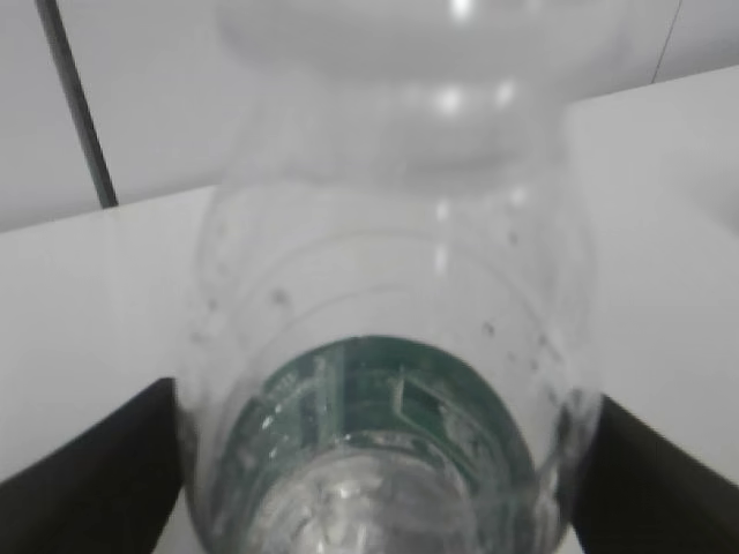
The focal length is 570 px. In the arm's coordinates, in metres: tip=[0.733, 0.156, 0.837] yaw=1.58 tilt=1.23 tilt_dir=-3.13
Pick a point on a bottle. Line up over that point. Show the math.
Bottle: at (329, 247)
Where the gripper would land: (377, 550)
Offset right in the picture ≈ -0.023 m
Offset up in the picture ≈ 0.139 m
Picture right, in the arm's axes = (cos(yaw), sin(yaw)) = (cos(1.58), sin(1.58)) = (-0.009, 1.000)
Picture up, in the arm's axes = (-sin(yaw), cos(yaw)) = (-1.000, -0.009)
Move = offset right × picture right + offset up × picture up = -0.023 × (-0.009, 1.000) + 0.139 × (-1.000, -0.009) = (-0.139, -0.024) m
Goal = tip + move = (0.733, 0.156) + (-0.139, -0.024) = (0.594, 0.132) m
Distance to move = √((-0.139)² + (-0.024)²) = 0.141 m
Lined up before the move (within 0.02 m)? 0.141 ≥ 0.02, so no
